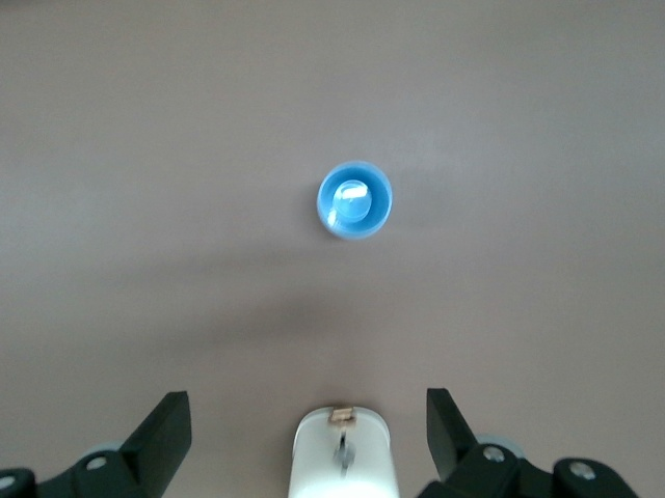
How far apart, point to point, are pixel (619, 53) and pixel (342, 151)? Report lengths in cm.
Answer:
39.1 cm
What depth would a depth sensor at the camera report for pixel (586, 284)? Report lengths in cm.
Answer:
56.8 cm
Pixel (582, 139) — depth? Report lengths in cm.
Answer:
54.4 cm
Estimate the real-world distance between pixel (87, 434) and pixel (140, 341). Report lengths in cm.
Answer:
17.3 cm
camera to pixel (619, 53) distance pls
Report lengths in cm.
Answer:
53.1 cm
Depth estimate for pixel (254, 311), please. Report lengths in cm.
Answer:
57.9 cm
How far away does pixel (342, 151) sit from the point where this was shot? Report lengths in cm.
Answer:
55.1 cm
